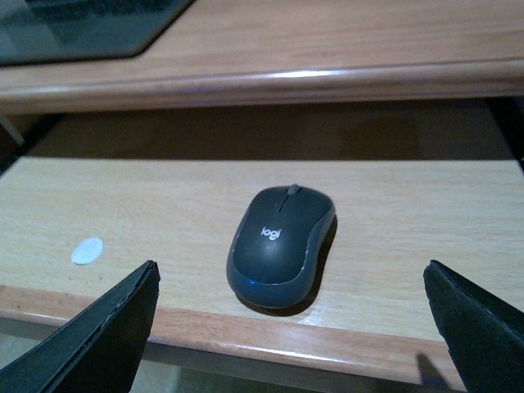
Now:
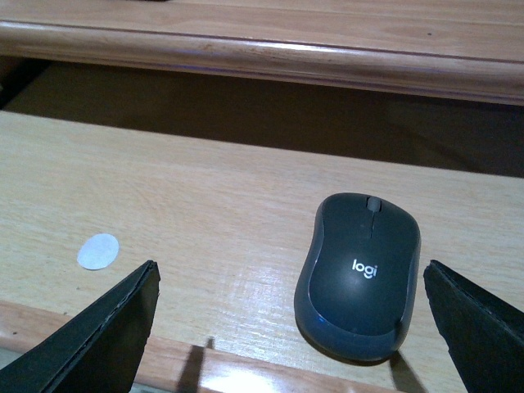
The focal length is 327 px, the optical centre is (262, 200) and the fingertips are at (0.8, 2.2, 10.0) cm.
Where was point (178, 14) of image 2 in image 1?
[141, 66]
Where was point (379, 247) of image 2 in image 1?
[284, 217]
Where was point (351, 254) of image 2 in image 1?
[262, 225]
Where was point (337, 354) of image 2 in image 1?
[259, 305]
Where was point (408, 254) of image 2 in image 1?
[312, 220]
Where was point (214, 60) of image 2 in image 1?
[167, 96]
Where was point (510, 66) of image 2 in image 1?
[383, 70]
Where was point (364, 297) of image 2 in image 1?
[271, 255]
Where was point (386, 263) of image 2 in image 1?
[289, 227]
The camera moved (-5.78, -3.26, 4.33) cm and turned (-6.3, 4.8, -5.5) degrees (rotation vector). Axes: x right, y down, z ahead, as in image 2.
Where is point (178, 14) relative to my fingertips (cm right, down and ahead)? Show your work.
Match in image 1: (141, 66)
Lens distortion: small
With the camera's turn undone = (141, 66) rotated by (6.3, -4.8, 5.5) degrees = (117, 2)
Shift in x = 117 − 178 = -61 px
Pixels from centre = 117 − 262 = -145 px
Depth = (focal length × move right − pixels from centre × move ahead) ÷ shift = (327 × (-5.78) − (-145) × 4.33) ÷ (-61) = (-1890.06 − (-627.85)) ÷ (-61) = -1262.21 ÷ (-61) = 20.7 cm
Right of the camera ≈ -5.4 cm
Down from the camera ≈ -11.9 cm
Offset = (right, down, depth) − fingertips = (-5.4, -11.9, 20.7) − (0.8, 2.2, 10.0) = (-6.2, -14.1, 10.7) cm
Is that point where the fingertips would close? no
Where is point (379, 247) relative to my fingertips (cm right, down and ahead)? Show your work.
Match in image 1: (284, 217)
Lens distortion: small
With the camera's turn undone = (284, 217) rotated by (6.3, -4.8, 5.5) degrees = (257, 182)
Shift in x = 257 − 379 = -122 px
Pixels from centre = 257 − 262 = -5 px
Depth = (focal length × move right − pixels from centre × move ahead) ÷ shift = (327 × (-5.78) − (-5) × 4.33) ÷ (-122) = (-1890.06 − (-21.65)) ÷ (-122) = -1868.41 ÷ (-122) = 15.3 cm
Right of the camera = (x − centre x) × depth ÷ focal length = (379 − 262) × 15.3 ÷ 327 = 5.5 cm
Down from the camera = (y − centre y) × depth ÷ focal length = (247 − 200) × 15.3 ÷ 327 = 2.2 cm
Offset = (right, down, depth) − fingertips = (5.5, 2.2, 15.3) − (0.8, 2.2, 10.0) = (4.7, 0.0, 5.3) cm
Is that point where the fingertips would close? no
